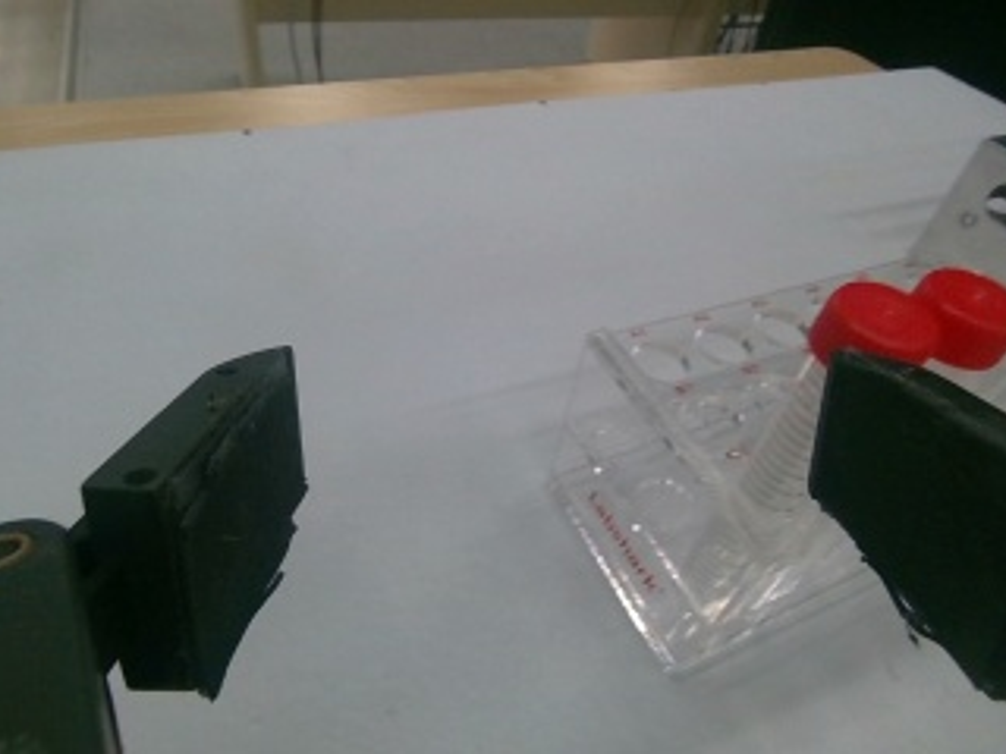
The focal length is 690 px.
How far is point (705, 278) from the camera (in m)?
0.350
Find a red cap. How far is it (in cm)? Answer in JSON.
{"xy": [979, 309], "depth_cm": 13.2}
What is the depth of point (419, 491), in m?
0.242
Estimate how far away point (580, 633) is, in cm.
21.2
